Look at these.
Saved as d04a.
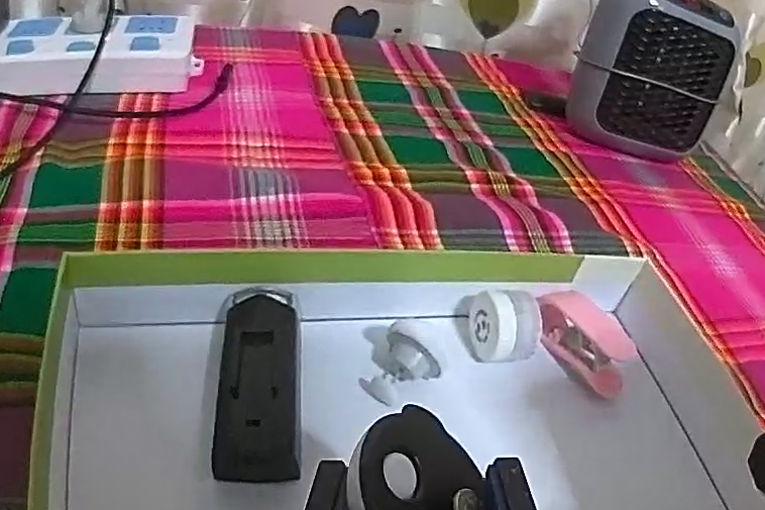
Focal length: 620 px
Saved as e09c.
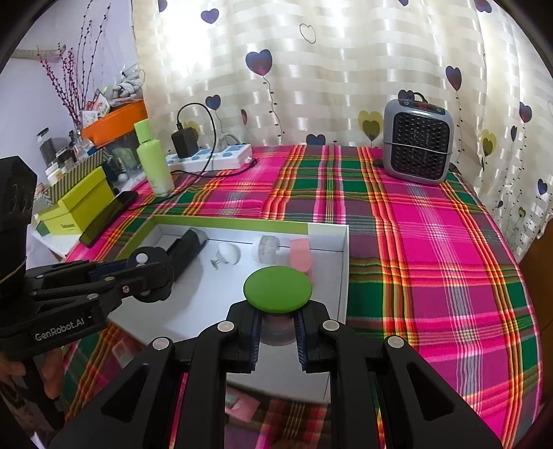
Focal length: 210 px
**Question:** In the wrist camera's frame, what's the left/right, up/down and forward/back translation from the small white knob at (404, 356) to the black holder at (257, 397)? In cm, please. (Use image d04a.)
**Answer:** Left: 4 cm, then down: 1 cm, then back: 3 cm

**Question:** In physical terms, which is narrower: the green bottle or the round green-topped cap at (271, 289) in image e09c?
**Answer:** The round green-topped cap

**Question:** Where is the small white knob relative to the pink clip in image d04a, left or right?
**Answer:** Left

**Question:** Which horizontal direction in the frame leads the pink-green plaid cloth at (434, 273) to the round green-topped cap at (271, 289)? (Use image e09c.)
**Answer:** Left

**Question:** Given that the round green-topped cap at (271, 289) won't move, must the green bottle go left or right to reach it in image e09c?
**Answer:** Right

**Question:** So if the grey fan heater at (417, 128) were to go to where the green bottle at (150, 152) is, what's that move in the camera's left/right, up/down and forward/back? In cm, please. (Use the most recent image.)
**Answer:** Left: 43 cm, then down: 1 cm, then forward: 8 cm

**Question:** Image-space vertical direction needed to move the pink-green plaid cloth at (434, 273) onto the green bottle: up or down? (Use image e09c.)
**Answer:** Up

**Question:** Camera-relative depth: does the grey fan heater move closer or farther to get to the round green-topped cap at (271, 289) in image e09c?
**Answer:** Closer

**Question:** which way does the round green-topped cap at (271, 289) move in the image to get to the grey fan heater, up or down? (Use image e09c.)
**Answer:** Up

